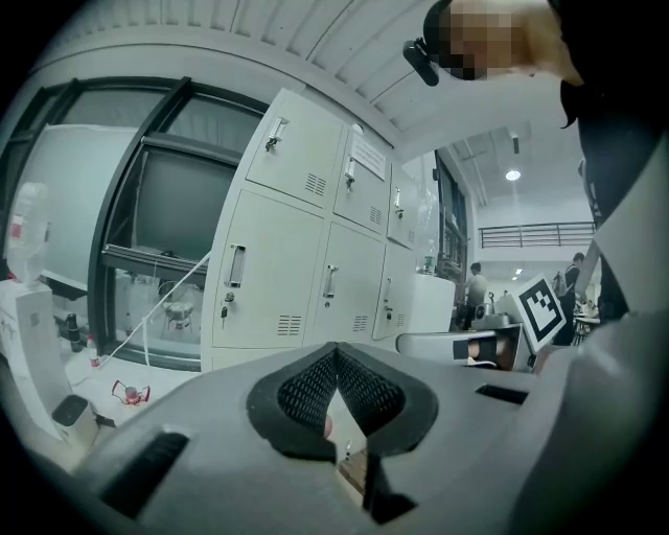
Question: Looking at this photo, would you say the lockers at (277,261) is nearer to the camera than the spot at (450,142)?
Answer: Yes.

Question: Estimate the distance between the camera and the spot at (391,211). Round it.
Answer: Seen from the camera, the spot at (391,211) lies at a depth of 70 cm.

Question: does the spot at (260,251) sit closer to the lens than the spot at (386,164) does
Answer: Yes.

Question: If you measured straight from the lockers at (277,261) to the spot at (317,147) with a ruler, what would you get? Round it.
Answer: The lockers at (277,261) and the spot at (317,147) sit about 42 cm from each other.

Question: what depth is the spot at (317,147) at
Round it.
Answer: Seen from the camera, the spot at (317,147) lies at a depth of 48 cm.

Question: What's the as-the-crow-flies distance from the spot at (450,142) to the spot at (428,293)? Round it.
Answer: The real-world distance between the spot at (450,142) and the spot at (428,293) is approximately 154 cm.

